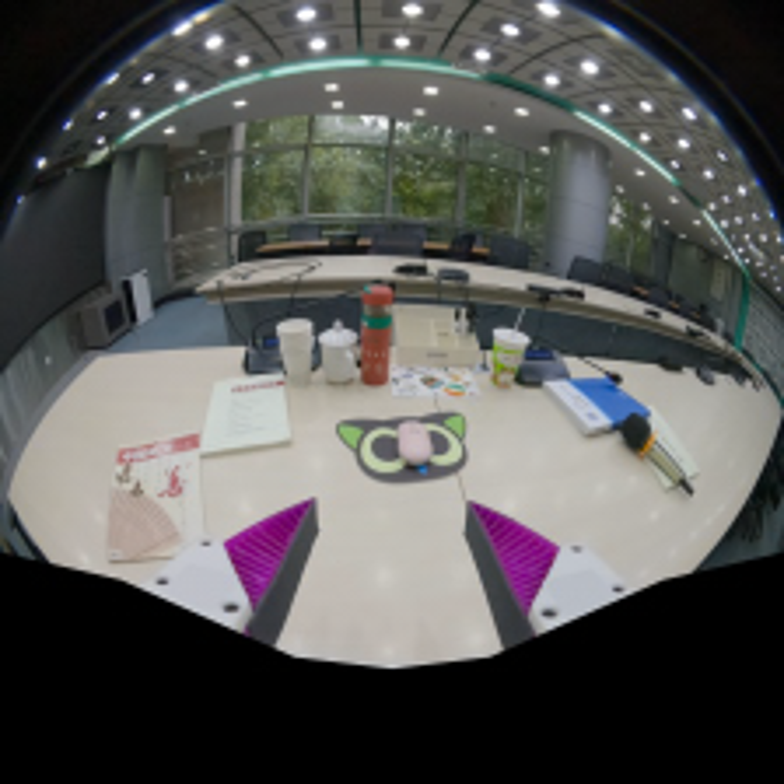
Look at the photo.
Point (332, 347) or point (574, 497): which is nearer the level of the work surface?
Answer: point (574, 497)
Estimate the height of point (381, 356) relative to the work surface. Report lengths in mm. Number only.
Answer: 74
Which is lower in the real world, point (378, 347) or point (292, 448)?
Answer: point (292, 448)
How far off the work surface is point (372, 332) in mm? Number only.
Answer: 131
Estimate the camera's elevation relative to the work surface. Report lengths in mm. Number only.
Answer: 379
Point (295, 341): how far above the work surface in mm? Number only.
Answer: 115
